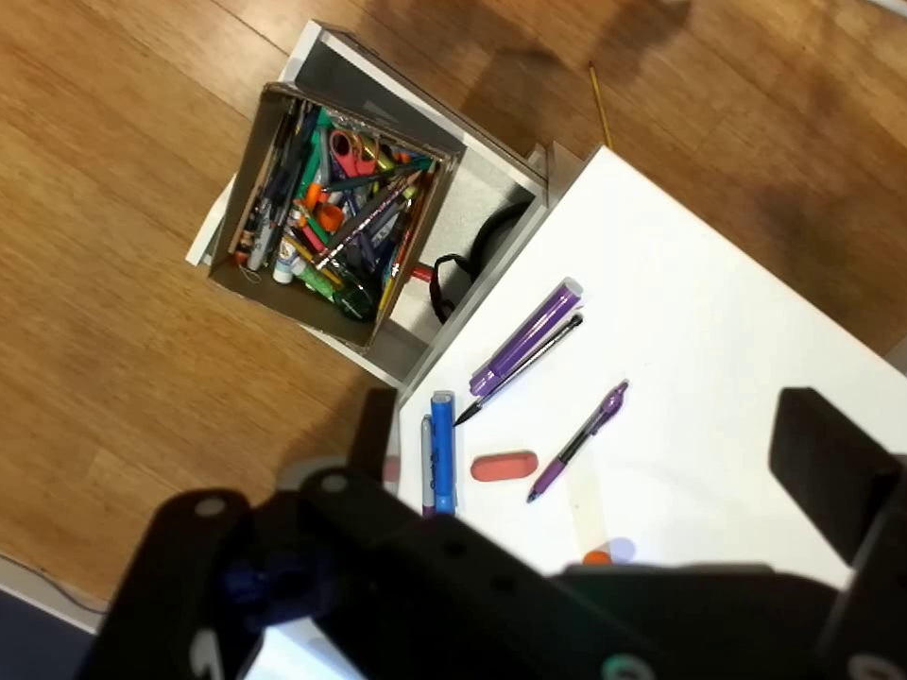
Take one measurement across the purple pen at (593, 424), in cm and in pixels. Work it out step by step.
Actual span ≈ 14.1 cm
Edge pixels: (529, 503), (629, 382)
Apparent span = √((629 - 529)² + (503 - 382)²) = 157 px
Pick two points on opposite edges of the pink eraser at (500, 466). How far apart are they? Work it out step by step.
Actual span ≈ 6.0 cm
Edge pixels: (469, 471), (538, 462)
Apparent span = √((538 - 469)² + (471 - 462)²) = 70 px
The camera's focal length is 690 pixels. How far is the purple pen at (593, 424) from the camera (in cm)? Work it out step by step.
Depth = focal length × actual span / apparent span = 690 × 14.1 / 157 = 62.0 cm
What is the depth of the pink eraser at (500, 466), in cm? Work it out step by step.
Depth = focal length × actual span / apparent span = 690 × 6.0 / 70 = 59.1 cm
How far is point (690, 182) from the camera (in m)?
1.204
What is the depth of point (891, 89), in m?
1.115
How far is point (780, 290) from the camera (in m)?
0.518
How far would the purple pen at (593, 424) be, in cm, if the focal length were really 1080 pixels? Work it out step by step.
Depth = focal length × actual span / apparent span = 1080 × 14.1 / 157 = 97.0 cm
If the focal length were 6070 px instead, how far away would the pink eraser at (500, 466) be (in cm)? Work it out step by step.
Depth = focal length × actual span / apparent span = 6070 × 6.0 / 70 = 520.3 cm
